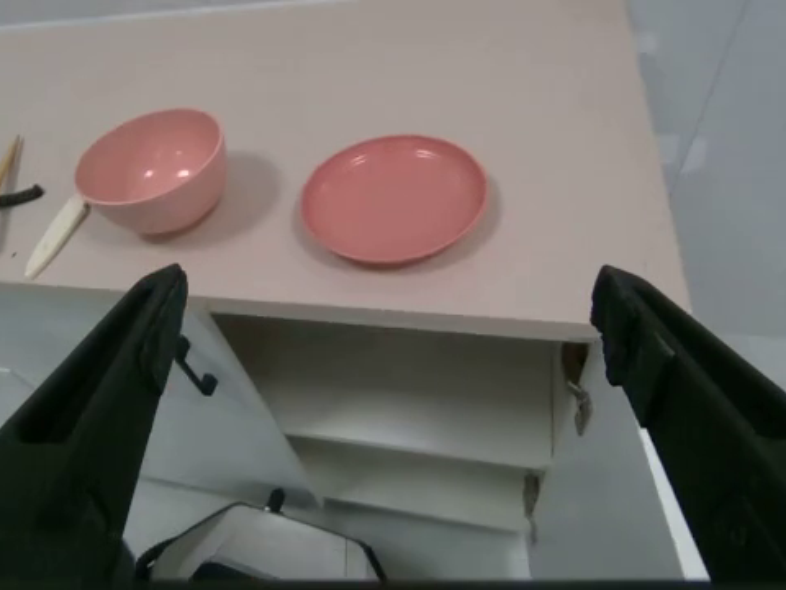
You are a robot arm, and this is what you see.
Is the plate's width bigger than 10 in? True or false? false
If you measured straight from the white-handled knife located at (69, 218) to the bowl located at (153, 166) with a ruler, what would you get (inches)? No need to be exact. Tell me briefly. Straight line: 4 in.
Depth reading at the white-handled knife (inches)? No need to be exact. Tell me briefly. Approximately 22 in.
